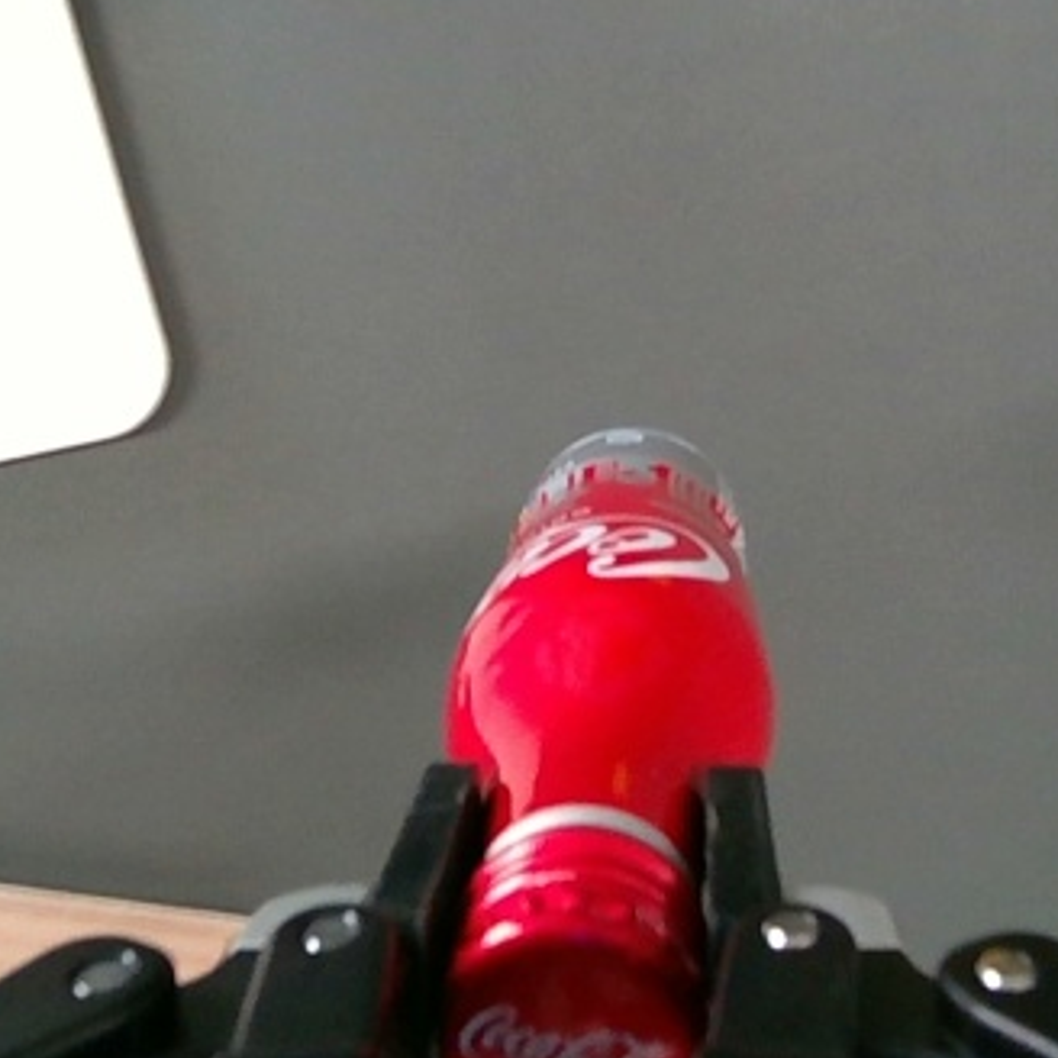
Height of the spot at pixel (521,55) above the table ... 0.0 centimetres
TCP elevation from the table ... 38.8 centimetres
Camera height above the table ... 53.2 centimetres
